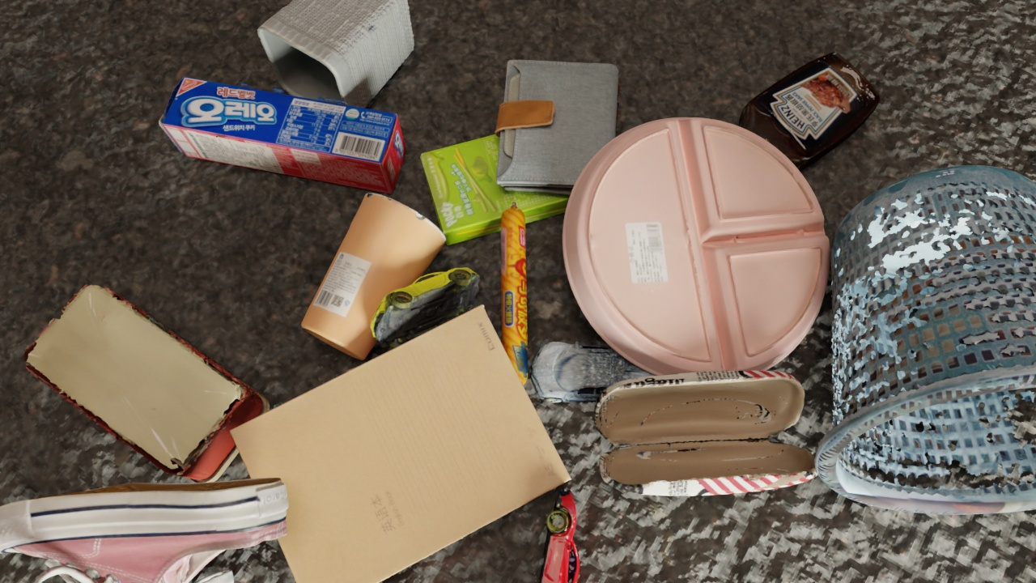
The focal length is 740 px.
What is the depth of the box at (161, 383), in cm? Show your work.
Endpoints: (49, 322), (237, 453)
Actual size ≈ 18.0 cm
Apparent size = √((237 − 49)² + (453 − 322)²) = 229 px
Distance = focal length × actual size ÷ apparent size = 740 × 18.0 ÷ 229 = 58.2 cm
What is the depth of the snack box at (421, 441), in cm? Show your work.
Endpoints: (399, 353), (399, 527)
Actual size ≈ 13.7 cm
Apparent size = 527 − 353 = 174 px
Distance = focal length × actual size ÷ apparent size = 740 × 13.7 ÷ 174 = 58.3 cm
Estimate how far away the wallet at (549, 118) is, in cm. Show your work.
Endpoints: (556, 61), (556, 193)
Actual size ≈ 11.6 cm
Apparent size = 193 − 61 = 132 px
Distance = focal length × actual size ÷ apparent size = 740 × 11.6 ÷ 132 = 65.0 cm
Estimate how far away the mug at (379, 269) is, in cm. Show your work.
Endpoints: (410, 207), (338, 349)
Actual size ≈ 13.2 cm
Apparent size = √((410 − 338)² + (349 − 207)²) = 159 px
Distance = focal length × actual size ÷ apparent size = 740 × 13.2 ÷ 159 = 61.4 cm
